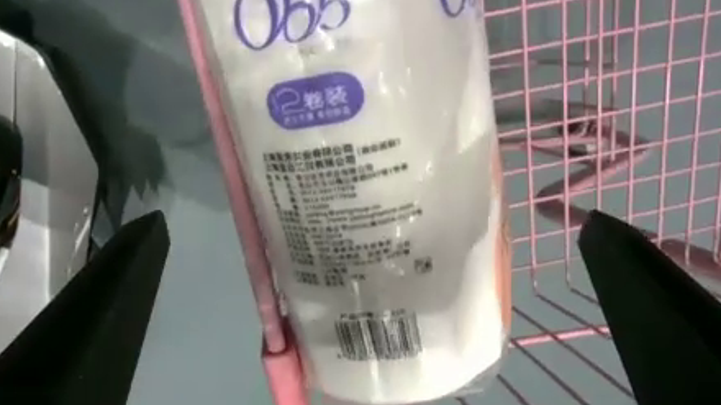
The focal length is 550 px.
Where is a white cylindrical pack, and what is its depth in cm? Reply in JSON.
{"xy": [364, 200], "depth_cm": 15.5}
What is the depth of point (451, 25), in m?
0.148
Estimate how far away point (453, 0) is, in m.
0.146
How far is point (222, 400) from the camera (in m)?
1.067
